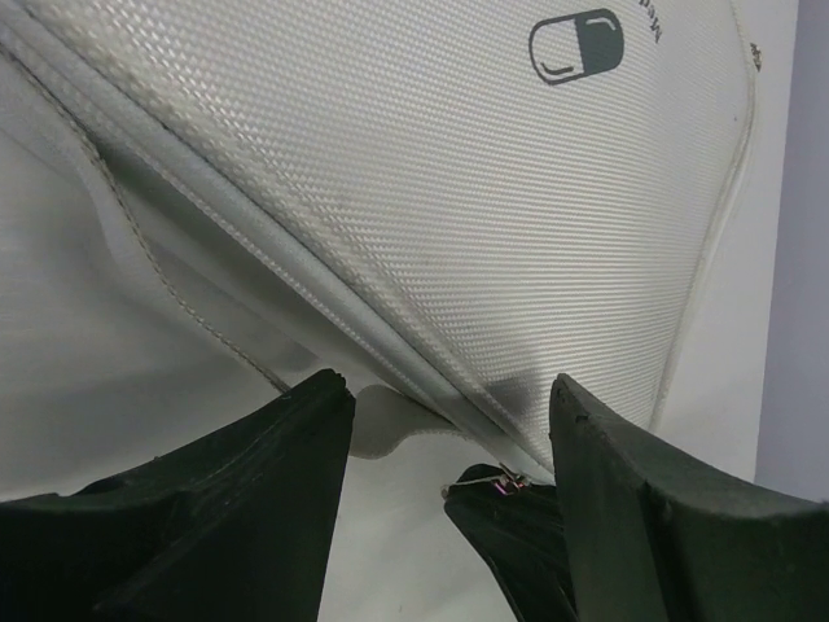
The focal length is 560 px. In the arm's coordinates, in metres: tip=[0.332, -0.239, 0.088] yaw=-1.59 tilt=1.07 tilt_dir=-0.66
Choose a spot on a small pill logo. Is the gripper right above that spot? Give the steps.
Small pill logo: at (577, 42)
Where the gripper would land: (447, 379)
Error right in the image ≈ 0.054 m
Error up in the image ≈ 0.099 m
Image right, in the arm's axes = (cos(yaw), sin(yaw)) = (cos(-1.59), sin(-1.59)) = (-0.019, -1.000)
Image up, in the arm's axes = (-sin(yaw), cos(yaw)) = (1.000, -0.019)
Move = error right * image right + error up * image up = 0.054 * (-0.019, -1.000) + 0.099 * (1.000, -0.019) = (0.098, -0.056) m
Target = tip + move = (0.332, -0.239) + (0.098, -0.056) = (0.430, -0.295) m
Length of the move = sqrt(0.098^2 + (-0.056)^2) = 0.113 m
Lined up (within 0.02 m)? 0.113 >= 0.02, so no
